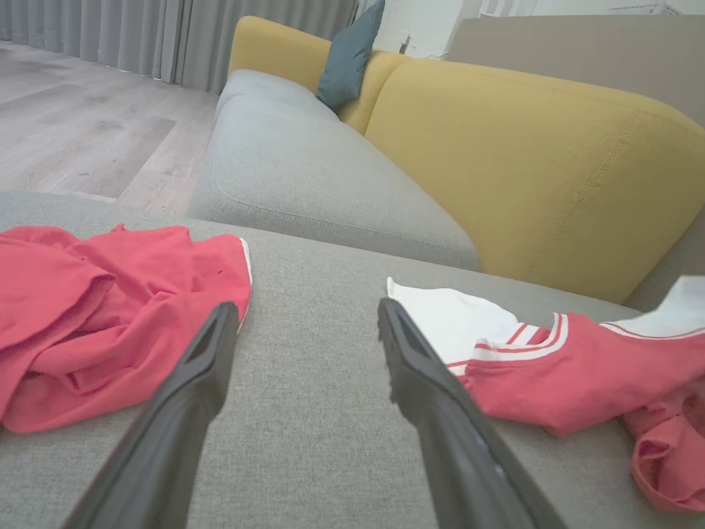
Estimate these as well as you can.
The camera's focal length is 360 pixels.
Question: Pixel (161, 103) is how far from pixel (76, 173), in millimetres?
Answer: 1461

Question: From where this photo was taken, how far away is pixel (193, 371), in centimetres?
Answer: 7.2

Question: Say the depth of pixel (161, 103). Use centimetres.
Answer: 230.2

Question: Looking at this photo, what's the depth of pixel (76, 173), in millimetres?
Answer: 1113

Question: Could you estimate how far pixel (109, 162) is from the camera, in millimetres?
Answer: 1268

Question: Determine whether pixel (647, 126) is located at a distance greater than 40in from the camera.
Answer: No

